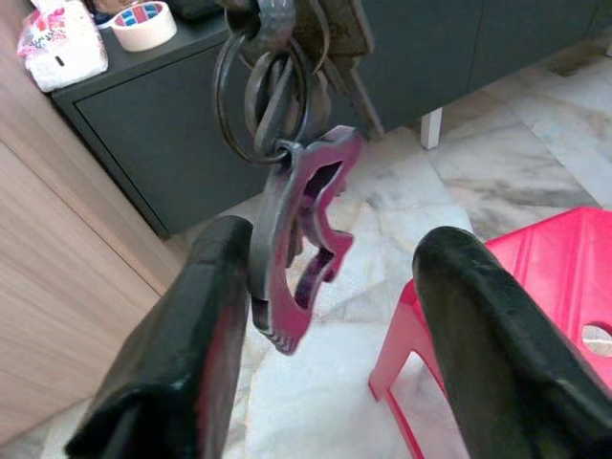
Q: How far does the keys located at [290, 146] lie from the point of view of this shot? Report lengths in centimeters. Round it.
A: 9 centimeters
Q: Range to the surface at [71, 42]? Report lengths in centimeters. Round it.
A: 53 centimeters
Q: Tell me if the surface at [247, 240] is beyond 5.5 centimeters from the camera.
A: yes
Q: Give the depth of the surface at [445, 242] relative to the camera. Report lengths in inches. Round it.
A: 4 inches
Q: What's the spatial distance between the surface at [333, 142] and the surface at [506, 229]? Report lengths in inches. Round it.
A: 38 inches
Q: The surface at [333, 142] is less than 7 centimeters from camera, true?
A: no
